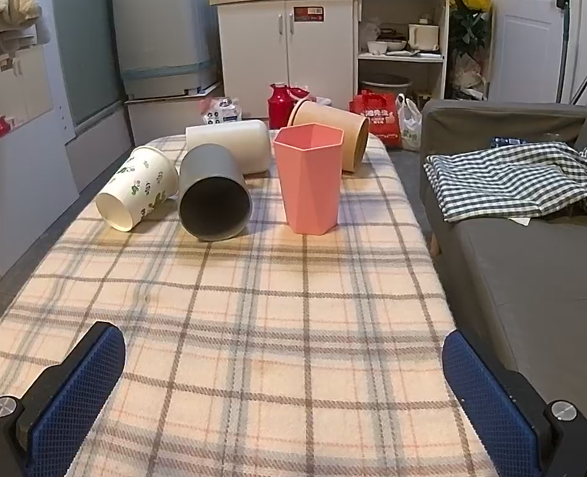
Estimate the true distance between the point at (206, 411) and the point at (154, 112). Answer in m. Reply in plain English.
The estimated distance from the point at (154, 112) to the point at (206, 411) is 2.003 metres.

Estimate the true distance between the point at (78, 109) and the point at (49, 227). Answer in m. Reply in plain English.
The estimated distance from the point at (49, 227) to the point at (78, 109) is 0.600 metres.

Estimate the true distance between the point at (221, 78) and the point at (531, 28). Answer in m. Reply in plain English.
The estimated distance from the point at (531, 28) to the point at (221, 78) is 1.666 metres.

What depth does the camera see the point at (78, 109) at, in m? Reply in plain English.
The point at (78, 109) appears at a camera distance of 1.543 metres.

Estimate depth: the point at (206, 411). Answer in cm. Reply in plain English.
The camera is separated from the point at (206, 411) by 22.2 centimetres.

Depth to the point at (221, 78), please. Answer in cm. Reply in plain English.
In this image, the depth of the point at (221, 78) is roughly 201.6 centimetres.

